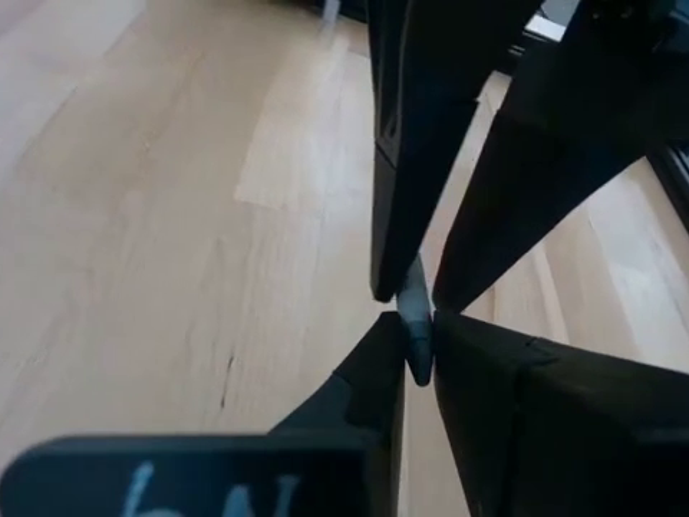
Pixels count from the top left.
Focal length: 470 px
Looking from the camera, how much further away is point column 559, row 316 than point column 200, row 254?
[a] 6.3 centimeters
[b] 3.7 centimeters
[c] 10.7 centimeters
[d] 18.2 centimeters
[b]
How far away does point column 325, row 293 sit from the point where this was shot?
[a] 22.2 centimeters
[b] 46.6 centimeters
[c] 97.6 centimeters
[a]
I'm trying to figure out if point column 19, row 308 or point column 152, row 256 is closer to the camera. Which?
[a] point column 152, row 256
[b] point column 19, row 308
[b]
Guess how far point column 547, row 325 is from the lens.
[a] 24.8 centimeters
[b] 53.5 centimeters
[a]
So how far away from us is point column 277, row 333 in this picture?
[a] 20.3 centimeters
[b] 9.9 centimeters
[a]
